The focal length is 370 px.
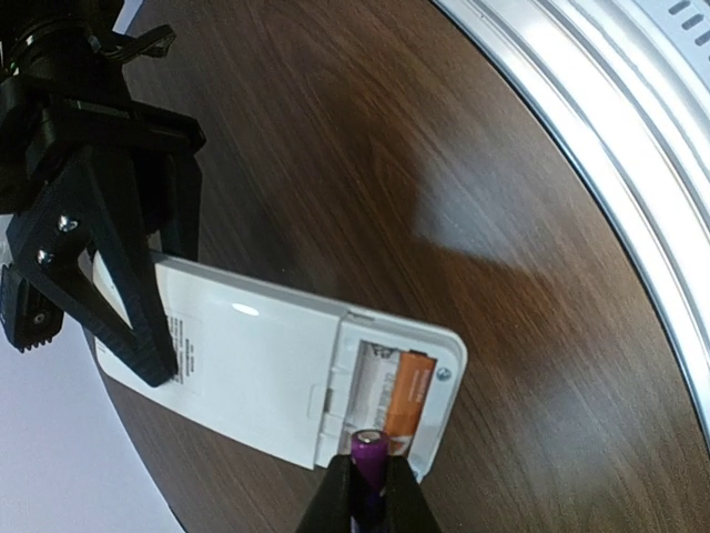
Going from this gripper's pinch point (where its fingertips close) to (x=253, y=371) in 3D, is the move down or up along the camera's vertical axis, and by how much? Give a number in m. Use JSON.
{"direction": "up", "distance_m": 0.025}

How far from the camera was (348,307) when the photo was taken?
0.106 meters

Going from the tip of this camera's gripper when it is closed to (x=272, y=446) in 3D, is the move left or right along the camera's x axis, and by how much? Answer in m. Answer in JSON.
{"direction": "left", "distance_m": 0.031}

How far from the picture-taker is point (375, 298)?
0.777 ft

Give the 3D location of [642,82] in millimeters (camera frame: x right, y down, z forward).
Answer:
(146, -102, 140)

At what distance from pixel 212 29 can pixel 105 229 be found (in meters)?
0.292

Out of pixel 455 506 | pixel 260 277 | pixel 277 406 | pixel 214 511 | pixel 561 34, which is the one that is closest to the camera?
pixel 277 406

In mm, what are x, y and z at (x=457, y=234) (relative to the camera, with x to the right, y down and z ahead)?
(52, -24, 205)

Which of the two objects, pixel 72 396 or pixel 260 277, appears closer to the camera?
pixel 260 277

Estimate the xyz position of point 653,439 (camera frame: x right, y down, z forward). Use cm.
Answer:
(17.2, 9.6, 16.2)

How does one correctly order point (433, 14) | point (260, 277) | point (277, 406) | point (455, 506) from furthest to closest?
1. point (260, 277)
2. point (455, 506)
3. point (433, 14)
4. point (277, 406)

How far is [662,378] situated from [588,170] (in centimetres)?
12.3

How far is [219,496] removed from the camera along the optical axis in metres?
0.391

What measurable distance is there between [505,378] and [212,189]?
0.269 metres

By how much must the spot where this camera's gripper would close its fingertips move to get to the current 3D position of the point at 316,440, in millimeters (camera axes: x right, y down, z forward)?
(-16, -4, 13)

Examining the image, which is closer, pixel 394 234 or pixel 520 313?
pixel 520 313

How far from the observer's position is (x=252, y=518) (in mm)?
365

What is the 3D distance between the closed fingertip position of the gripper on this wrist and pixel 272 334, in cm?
4.7

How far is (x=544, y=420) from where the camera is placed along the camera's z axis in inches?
7.68

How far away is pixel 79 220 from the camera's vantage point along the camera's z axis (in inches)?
3.71

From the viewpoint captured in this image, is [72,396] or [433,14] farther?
[72,396]

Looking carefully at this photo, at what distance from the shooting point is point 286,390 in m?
0.105

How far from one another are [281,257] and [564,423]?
0.728 feet

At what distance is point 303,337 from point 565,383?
16.3 cm

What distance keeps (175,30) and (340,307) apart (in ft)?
1.272

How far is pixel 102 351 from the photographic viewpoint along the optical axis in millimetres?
122

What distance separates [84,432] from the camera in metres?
0.478
